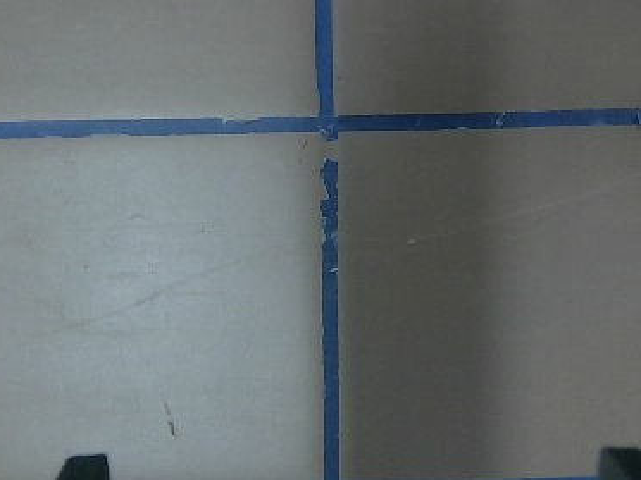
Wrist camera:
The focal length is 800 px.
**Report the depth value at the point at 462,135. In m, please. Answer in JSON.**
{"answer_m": 0.484}

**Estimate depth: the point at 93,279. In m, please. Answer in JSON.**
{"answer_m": 0.495}

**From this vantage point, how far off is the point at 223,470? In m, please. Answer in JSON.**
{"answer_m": 0.528}

